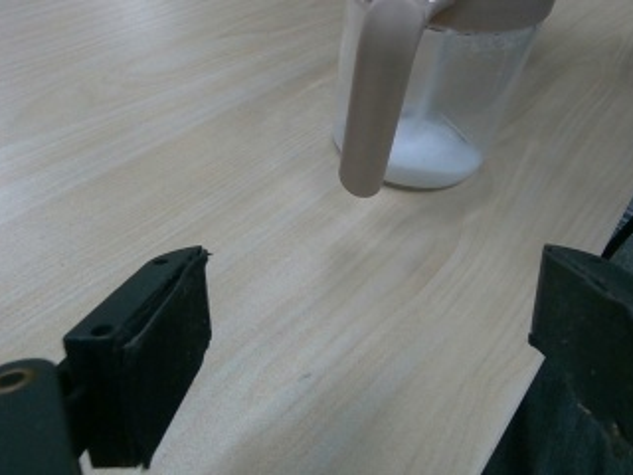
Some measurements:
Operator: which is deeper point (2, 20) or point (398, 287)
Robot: point (2, 20)
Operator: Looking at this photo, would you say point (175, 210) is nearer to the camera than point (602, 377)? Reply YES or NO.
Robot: NO
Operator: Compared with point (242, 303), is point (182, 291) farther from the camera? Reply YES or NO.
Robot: NO
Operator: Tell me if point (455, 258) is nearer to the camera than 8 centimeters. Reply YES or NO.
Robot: NO
